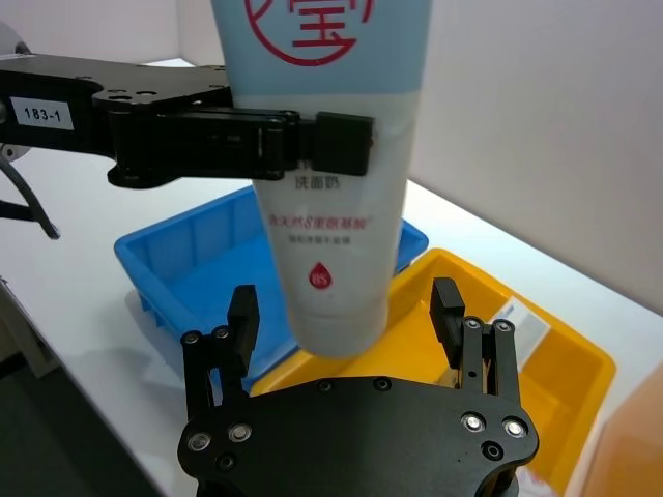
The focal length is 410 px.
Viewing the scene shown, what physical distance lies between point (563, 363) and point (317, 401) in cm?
31.0

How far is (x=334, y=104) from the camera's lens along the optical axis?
119 millimetres

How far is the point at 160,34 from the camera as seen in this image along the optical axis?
80.9cm

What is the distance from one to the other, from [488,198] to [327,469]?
0.52m

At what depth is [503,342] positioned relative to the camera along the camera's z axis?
0.14m

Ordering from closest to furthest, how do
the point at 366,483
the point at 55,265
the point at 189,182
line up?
the point at 366,483, the point at 55,265, the point at 189,182

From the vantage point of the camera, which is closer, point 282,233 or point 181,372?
point 282,233

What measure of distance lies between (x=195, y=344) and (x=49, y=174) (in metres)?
0.48

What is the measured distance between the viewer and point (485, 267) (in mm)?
481

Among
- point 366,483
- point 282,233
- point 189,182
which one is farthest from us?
point 189,182

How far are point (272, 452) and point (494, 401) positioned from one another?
0.201ft

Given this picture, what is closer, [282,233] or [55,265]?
[282,233]

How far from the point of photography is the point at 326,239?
146 millimetres

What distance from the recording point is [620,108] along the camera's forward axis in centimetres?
40.8

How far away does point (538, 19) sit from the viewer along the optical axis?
417 mm

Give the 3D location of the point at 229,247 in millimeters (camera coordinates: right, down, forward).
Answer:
(-114, 1, 445)

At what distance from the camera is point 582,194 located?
0.47 meters

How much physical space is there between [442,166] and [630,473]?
407mm

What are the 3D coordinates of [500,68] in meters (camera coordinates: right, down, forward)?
(0.192, -0.205, 0.463)

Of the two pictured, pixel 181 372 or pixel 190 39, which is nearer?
pixel 181 372

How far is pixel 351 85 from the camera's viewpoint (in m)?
0.12

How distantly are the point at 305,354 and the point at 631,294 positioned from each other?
1.424 ft

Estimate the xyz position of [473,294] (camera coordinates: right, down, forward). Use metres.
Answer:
(0.130, 0.044, 0.377)
